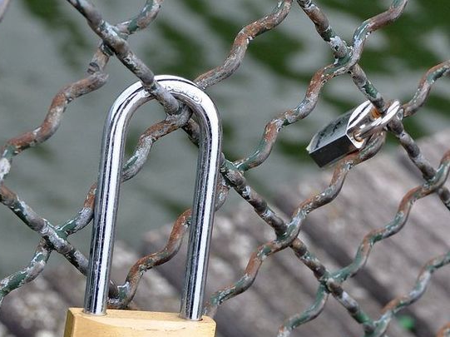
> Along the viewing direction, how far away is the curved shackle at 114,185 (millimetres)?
378 mm
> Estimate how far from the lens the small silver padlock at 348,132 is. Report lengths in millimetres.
439 mm
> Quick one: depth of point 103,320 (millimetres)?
376 mm
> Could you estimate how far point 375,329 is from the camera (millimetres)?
509 mm
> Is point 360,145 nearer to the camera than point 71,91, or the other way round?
point 71,91
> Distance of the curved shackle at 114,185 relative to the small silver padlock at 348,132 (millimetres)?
94 mm
